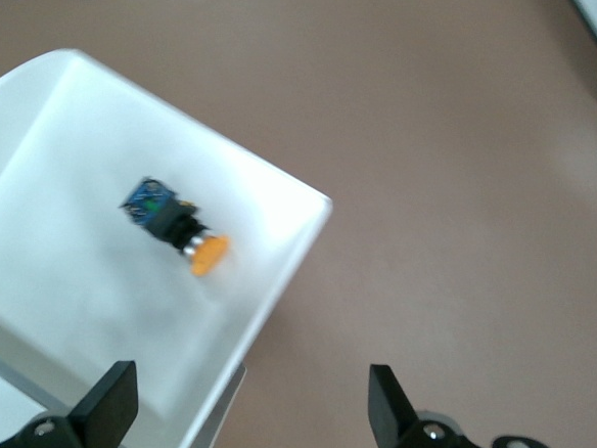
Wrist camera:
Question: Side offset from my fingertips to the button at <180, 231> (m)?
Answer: 0.064m to the left.

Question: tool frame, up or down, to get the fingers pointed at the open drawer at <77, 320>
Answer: Down.

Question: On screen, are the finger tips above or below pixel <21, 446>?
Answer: Above.

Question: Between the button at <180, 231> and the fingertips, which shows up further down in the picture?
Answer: The fingertips.

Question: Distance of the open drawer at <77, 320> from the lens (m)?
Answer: About 0.325m.

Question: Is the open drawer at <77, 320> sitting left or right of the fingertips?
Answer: Left.

